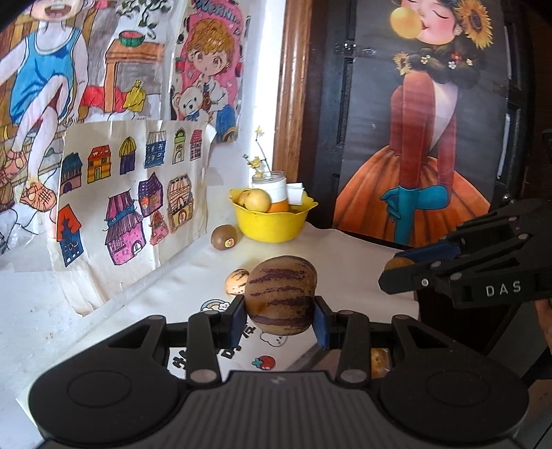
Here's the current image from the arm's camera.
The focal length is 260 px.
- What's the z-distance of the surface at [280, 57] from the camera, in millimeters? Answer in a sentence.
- Relative to the camera, the surface at [280, 57] sits at a depth of 571 mm.
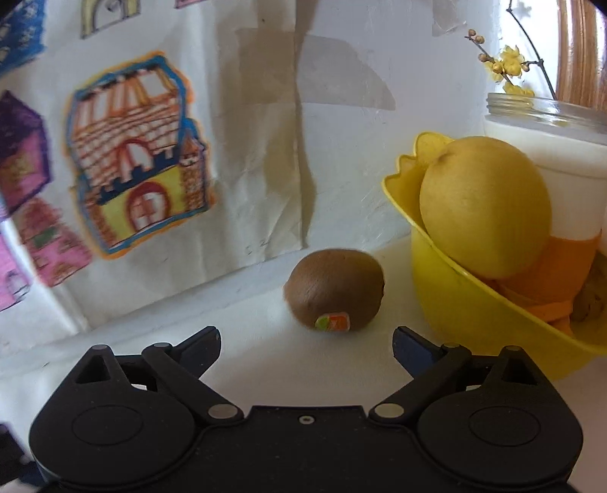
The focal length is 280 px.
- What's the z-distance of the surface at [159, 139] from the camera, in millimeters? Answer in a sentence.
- Relative to the camera, the surface at [159, 139] sits at a depth of 125 mm.
